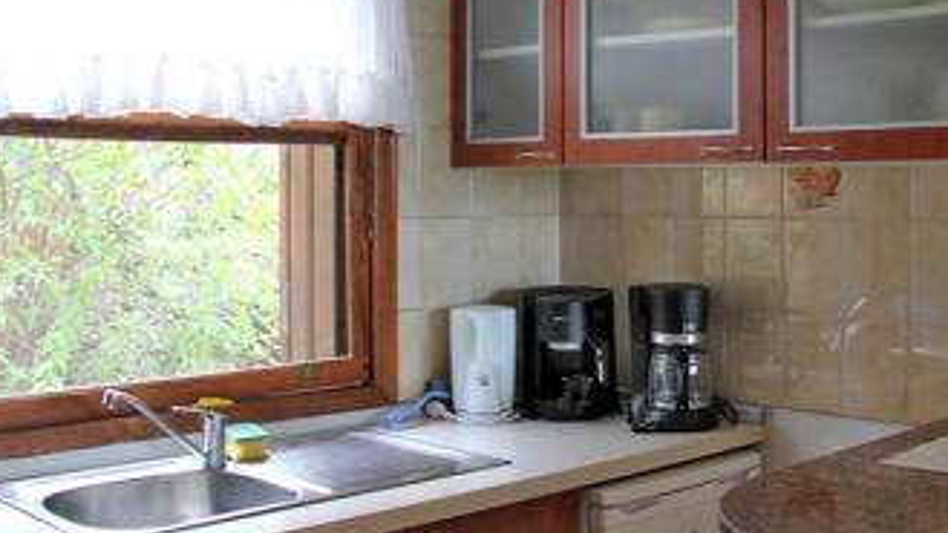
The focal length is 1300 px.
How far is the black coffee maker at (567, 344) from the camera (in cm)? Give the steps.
Opposite edges: (567, 285), (567, 419)
Actual size ≈ 31.7 cm
Size in the image = 419 − 285 = 134 px
Distance = focal length × actual size / size in the image = 1300 × 31.7 / 134 = 307.5 cm
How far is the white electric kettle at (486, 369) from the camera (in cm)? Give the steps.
Opposite edges: (482, 304), (482, 420)
Actual size ≈ 27.2 cm
Size in the image = 420 − 304 = 116 px
Distance = focal length × actual size / size in the image = 1300 × 27.2 / 116 = 304.8 cm
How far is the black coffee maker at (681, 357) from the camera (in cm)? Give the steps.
Opposite edges: (681, 282), (681, 431)
Actual size ≈ 33.8 cm
Size in the image = 431 − 282 = 149 px
Distance = focal length × actual size / size in the image = 1300 × 33.8 / 149 = 294.9 cm
